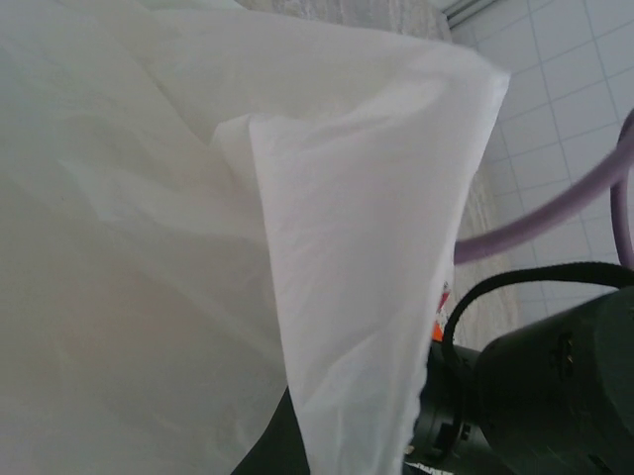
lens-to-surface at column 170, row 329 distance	24.5 centimetres
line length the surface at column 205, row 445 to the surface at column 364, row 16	51.5 centimetres
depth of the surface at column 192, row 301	25.7 centimetres
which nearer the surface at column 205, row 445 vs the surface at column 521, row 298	the surface at column 205, row 445
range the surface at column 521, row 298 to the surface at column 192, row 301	67.4 centimetres
